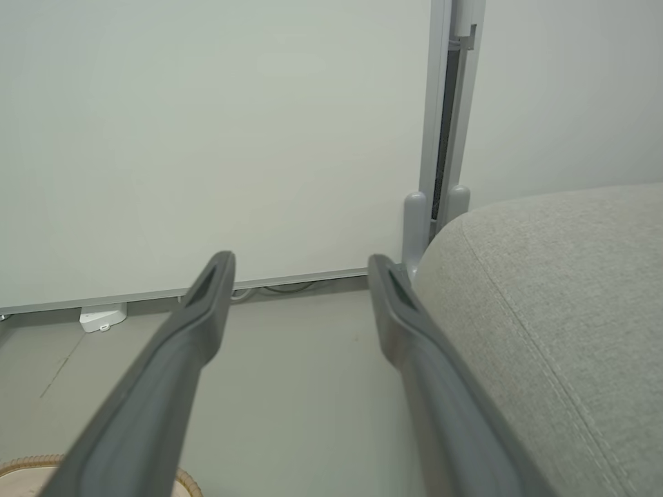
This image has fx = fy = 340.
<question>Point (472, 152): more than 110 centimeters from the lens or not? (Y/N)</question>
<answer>N</answer>
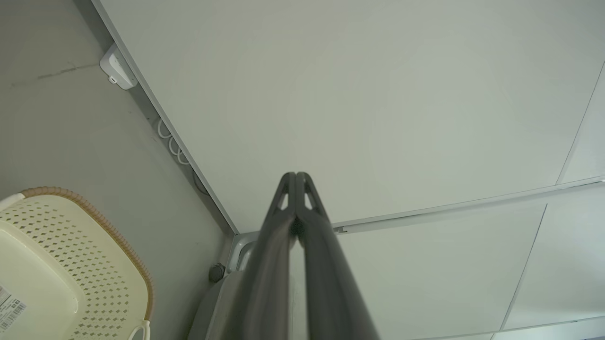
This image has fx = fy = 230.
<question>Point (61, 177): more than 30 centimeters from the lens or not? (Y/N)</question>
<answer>Y</answer>
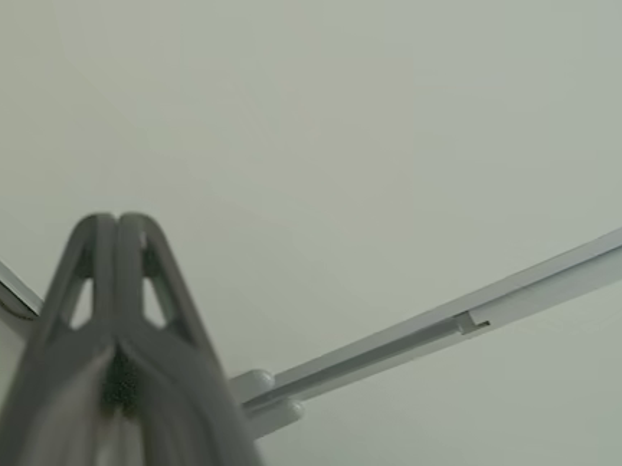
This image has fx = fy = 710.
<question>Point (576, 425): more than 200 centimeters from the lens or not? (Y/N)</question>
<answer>N</answer>
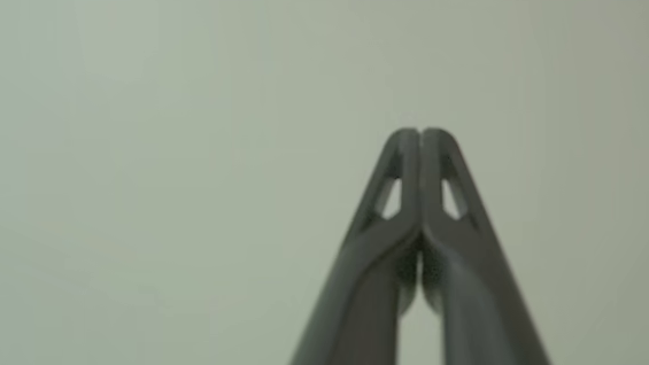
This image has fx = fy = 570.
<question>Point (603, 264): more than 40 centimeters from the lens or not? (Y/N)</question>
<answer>Y</answer>
